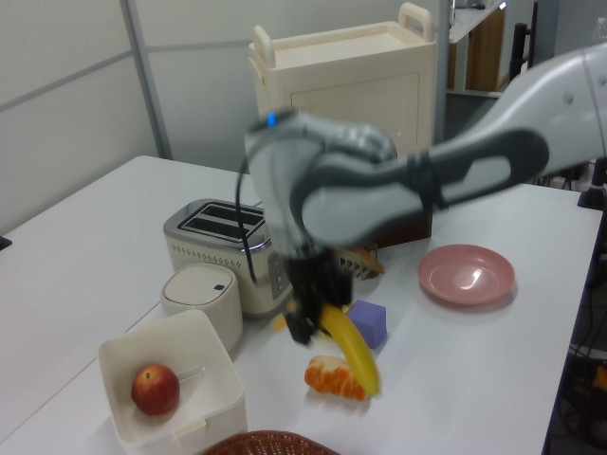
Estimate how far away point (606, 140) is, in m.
0.55
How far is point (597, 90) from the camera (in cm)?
52.9
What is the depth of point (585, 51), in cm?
55.2
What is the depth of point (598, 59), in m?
0.54
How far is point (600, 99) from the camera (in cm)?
52.9
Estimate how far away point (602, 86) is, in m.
0.53
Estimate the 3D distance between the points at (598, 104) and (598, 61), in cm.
4.2
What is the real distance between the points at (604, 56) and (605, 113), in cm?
5.4
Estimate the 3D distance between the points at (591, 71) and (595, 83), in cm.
1.3
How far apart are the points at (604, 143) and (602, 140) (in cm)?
0.5
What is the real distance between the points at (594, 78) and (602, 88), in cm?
1.3
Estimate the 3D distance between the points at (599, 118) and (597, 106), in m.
0.01
